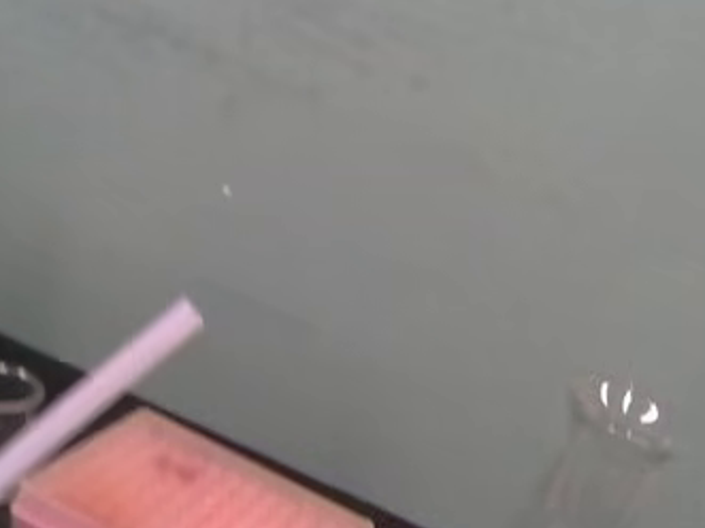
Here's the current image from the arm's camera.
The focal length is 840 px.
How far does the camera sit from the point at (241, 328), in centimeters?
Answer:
74.1 centimeters.
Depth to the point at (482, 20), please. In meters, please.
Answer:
0.630 meters.
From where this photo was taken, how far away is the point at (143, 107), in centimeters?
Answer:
72.5 centimeters.
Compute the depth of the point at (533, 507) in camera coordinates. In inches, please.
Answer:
11.1 inches.
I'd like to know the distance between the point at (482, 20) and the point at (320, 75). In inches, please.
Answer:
5.2 inches.
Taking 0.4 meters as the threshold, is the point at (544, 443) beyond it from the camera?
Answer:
Yes.
